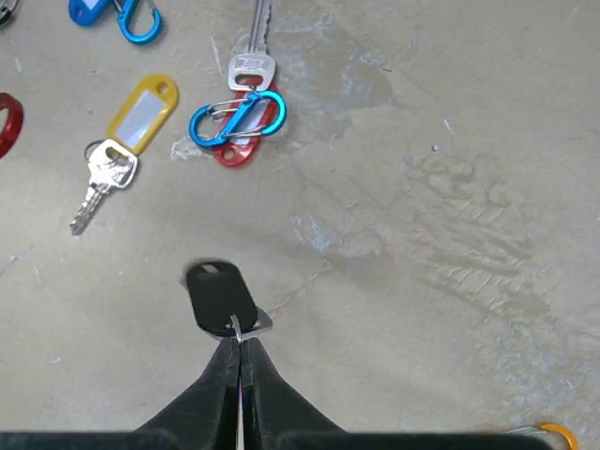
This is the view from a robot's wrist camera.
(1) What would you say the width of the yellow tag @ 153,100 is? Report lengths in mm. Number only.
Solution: 24
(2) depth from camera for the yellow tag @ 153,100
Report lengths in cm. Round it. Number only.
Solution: 25
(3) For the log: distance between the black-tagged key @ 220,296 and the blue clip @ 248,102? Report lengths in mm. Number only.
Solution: 129
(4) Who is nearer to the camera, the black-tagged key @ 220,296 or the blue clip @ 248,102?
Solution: black-tagged key
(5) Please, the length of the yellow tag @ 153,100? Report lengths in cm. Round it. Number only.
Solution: 4
